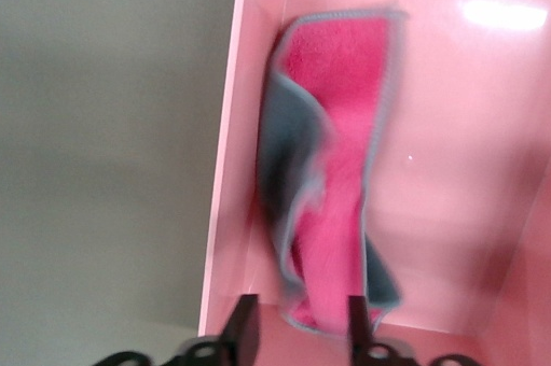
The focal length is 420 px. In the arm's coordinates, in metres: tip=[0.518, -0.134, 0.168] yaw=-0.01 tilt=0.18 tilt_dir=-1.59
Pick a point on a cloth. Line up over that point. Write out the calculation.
Cloth: at (330, 199)
Going straight down, the gripper lands at: (315, 198)
Gap right in the image ~ 0.011 m
Gap up in the image ~ -0.002 m
Image right, in the arm's axes = (cos(yaw), sin(yaw)) = (cos(-0.01), sin(-0.01)) = (1.000, -0.010)
Image up, in the arm's axes = (-sin(yaw), cos(yaw)) = (0.010, 1.000)
Move = gap right * image right + gap up * image up = 0.011 * (1.000, -0.010) + (-0.002) * (0.010, 1.000) = (0.011, -0.002) m
New position = tip + move = (0.518, -0.134) + (0.011, -0.002) = (0.529, -0.136) m
Distance to move = sqrt(0.011**2 + (-0.002)**2) = 0.011 m
Already lined up (within 0.02 m)? 0.011 < 0.02, so yes
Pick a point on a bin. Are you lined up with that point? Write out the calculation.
Bin: at (503, 178)
Going straight down, the gripper lands at: (315, 198)
Gap right in the image ~ 0.147 m
Gap up in the image ~ 0.000 m
Image right, in the arm's axes = (cos(yaw), sin(yaw)) = (cos(-0.01), sin(-0.01)) = (1.000, -0.010)
Image up, in the arm's axes = (-sin(yaw), cos(yaw)) = (0.010, 1.000)
Move = gap right * image right + gap up * image up = 0.147 * (1.000, -0.010) + 0.000 * (0.010, 1.000) = (0.147, -0.001) m
New position = tip + move = (0.518, -0.134) + (0.147, -0.001) = (0.665, -0.135) m
Distance to move = sqrt(0.147**2 + (-0.001)**2) = 0.147 m
Lined up (within 0.02 m)? 0.147 >= 0.02, so no
